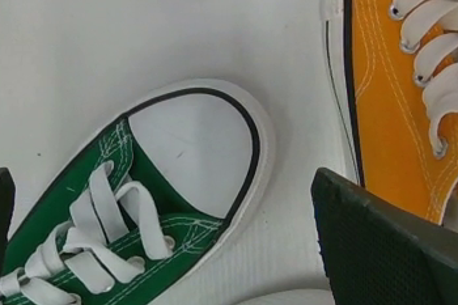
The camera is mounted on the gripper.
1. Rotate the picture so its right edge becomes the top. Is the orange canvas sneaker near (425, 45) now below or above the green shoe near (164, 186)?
above
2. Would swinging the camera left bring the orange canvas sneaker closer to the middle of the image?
no
